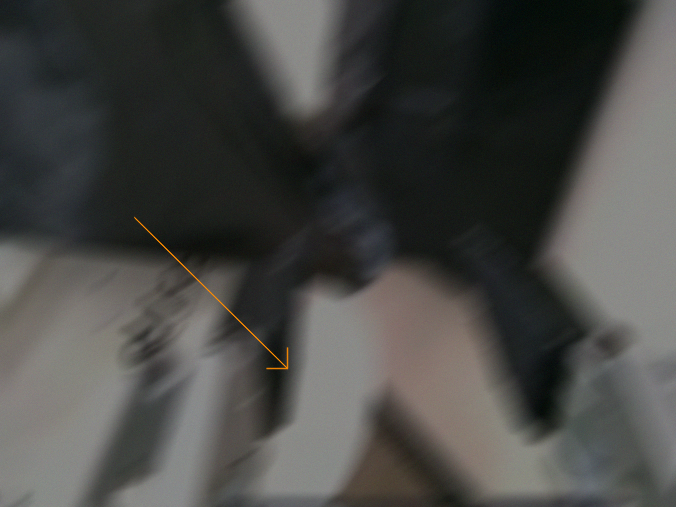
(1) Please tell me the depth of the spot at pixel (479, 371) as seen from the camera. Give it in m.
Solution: Roughly 0.469 metres.
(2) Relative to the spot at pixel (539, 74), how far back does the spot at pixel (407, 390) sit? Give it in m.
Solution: Roughly 0.322 metres.
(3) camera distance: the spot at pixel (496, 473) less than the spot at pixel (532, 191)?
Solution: No.
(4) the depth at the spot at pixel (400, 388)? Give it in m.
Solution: Roughly 0.617 metres.
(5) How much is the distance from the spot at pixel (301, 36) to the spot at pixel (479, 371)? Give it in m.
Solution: Roughly 0.434 metres.
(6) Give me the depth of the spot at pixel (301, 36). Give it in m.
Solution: Roughly 0.546 metres.
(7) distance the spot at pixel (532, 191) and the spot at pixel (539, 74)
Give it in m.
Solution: Roughly 0.074 metres.
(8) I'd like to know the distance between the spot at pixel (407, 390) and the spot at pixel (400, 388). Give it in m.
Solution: Roughly 0.016 metres.
